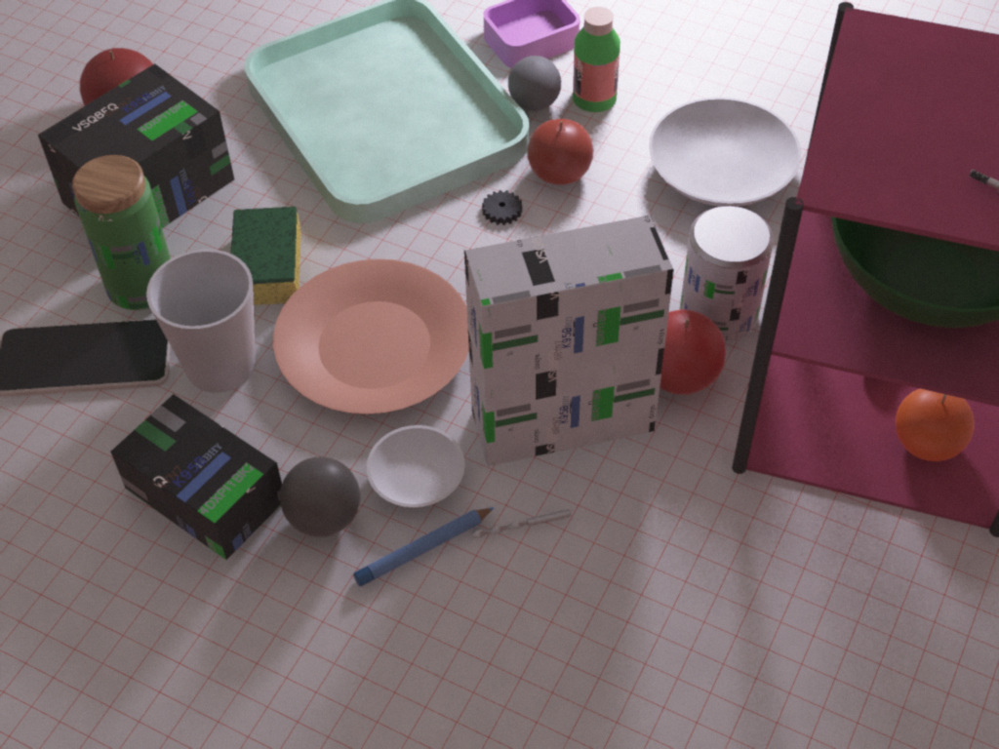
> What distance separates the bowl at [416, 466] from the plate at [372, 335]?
0.15 m
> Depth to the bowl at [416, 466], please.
1.26 m
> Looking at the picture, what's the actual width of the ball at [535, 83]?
0.06 m
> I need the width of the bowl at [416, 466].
0.08 m
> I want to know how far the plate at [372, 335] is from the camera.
1.35 m
